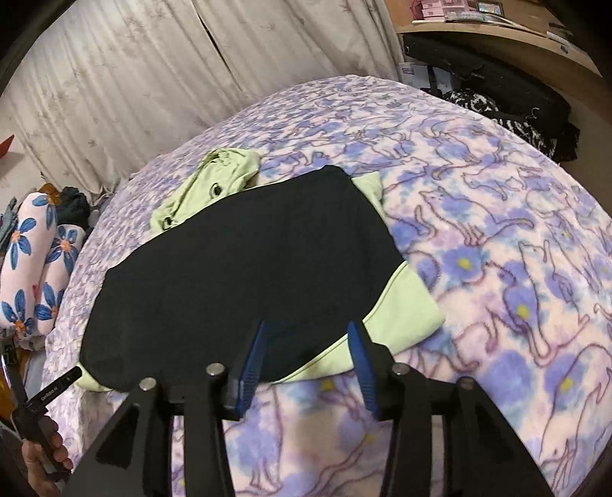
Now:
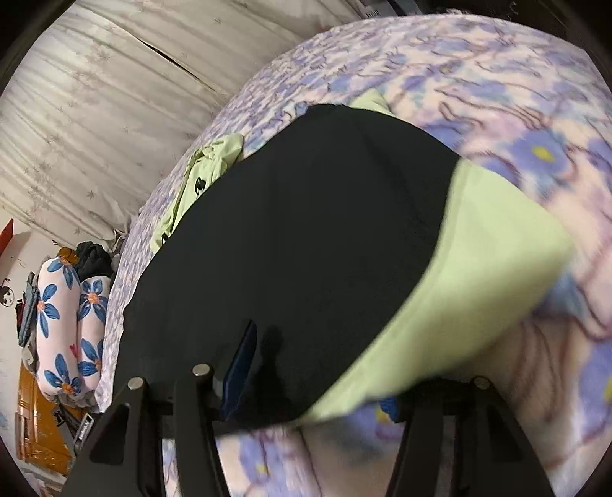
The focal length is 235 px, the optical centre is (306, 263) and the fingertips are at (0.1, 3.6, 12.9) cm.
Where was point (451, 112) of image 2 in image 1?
[421, 216]
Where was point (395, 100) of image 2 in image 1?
[389, 188]
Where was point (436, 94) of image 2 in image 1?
[418, 196]
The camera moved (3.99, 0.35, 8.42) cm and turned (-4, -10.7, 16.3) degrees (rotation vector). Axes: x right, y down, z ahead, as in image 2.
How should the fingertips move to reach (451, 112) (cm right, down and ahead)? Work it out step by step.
Match in image 1: (421, 216)
Lens distortion: too large to triangulate
Depth by eye ≈ 12.1 cm
Right of the camera ≈ 10.6 cm
Down from the camera ≈ -11.0 cm
From the fingertips = (right, down, depth) - fingertips = (10.6, -11.0, 12.1) - (0.1, 3.6, 12.9) = (10.5, -14.6, -0.8) cm
Would closing now pinch that exact spot? no
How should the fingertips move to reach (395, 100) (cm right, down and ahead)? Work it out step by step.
Match in image 1: (389, 188)
Lens distortion: too large to triangulate
Depth by eye ≈ 17.1 cm
Right of the camera ≈ 8.4 cm
Down from the camera ≈ -15.4 cm
From the fingertips = (right, down, depth) - fingertips = (8.4, -15.4, 17.1) - (0.1, 3.6, 12.9) = (8.3, -19.0, 4.2) cm
Would closing now pinch that exact spot? no
